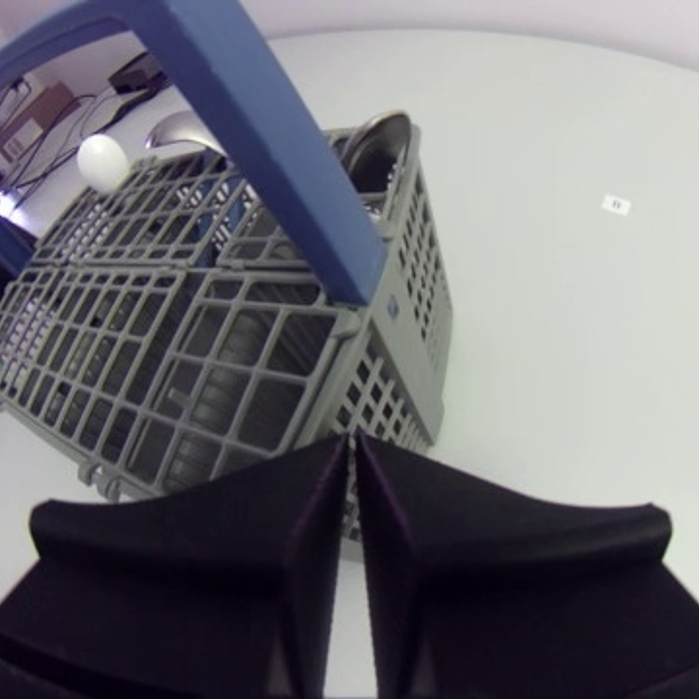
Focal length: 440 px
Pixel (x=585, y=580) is 15.1 cm above the table.
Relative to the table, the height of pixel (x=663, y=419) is 0.0 cm.
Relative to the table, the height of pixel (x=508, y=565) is 15.8 cm.
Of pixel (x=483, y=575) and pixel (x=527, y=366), pixel (x=527, y=366) is lower.
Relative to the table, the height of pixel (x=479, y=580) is 15.7 cm.
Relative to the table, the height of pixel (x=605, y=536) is 15.5 cm.
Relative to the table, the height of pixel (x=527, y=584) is 15.4 cm.
